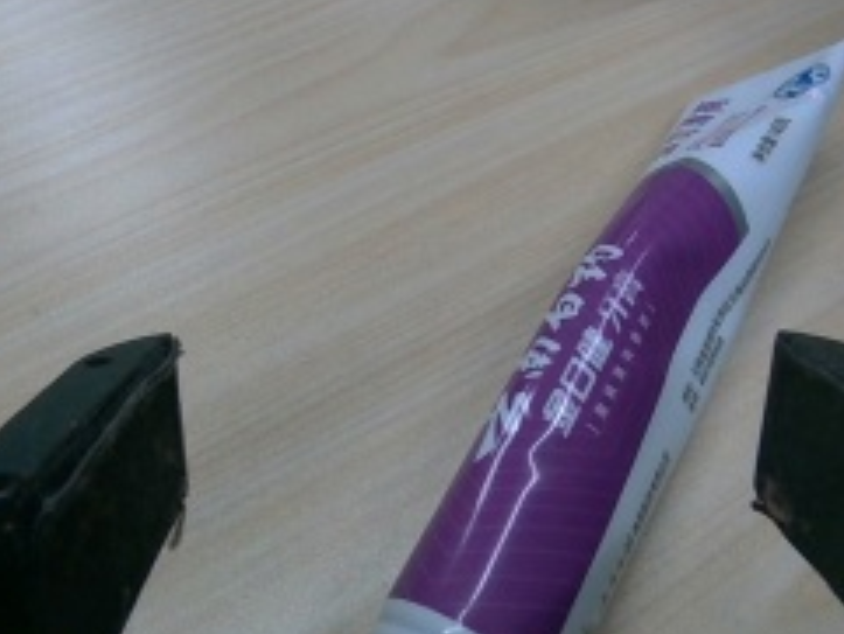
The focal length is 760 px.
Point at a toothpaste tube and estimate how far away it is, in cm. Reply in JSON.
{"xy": [502, 590], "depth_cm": 10.9}
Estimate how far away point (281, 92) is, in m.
0.228
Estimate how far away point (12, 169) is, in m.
0.211
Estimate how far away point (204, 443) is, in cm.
15.4
